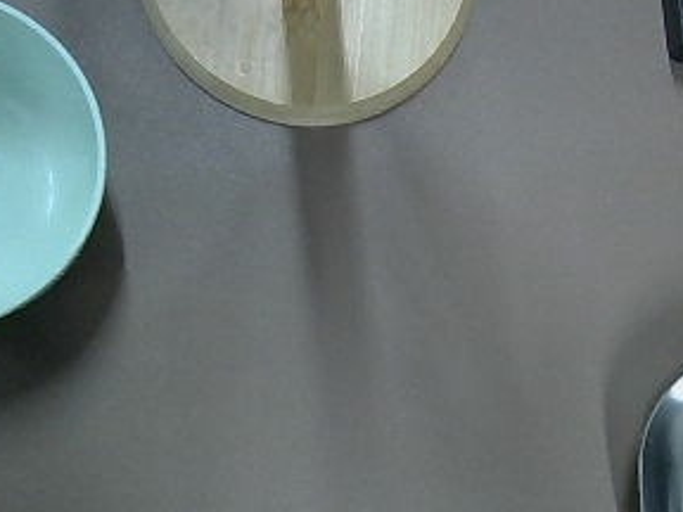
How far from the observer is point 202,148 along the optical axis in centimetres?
49.0

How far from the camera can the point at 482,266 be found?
485mm

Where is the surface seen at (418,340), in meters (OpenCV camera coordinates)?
(0.034, 0.037, 0.477)

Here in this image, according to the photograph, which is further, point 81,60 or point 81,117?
point 81,60

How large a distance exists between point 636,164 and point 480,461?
0.15m

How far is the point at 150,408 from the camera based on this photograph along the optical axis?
1.524ft

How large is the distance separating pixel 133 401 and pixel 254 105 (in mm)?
138

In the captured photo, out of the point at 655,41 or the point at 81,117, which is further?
the point at 655,41

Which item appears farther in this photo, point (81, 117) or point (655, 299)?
point (655, 299)

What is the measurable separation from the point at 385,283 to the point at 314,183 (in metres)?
0.05

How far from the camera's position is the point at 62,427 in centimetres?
46.1

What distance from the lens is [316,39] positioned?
0.49 metres

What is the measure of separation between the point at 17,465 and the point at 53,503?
0.02 meters

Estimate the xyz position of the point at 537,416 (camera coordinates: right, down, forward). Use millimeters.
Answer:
(86, 70, 472)

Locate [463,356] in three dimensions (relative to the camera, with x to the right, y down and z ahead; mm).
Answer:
(53, 44, 476)

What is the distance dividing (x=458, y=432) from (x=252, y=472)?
91 millimetres

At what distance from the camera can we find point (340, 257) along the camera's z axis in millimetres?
483

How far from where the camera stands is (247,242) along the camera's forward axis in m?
0.48

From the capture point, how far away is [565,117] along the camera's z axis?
1.647 ft

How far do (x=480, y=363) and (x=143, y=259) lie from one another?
153 millimetres

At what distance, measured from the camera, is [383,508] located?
46.0cm
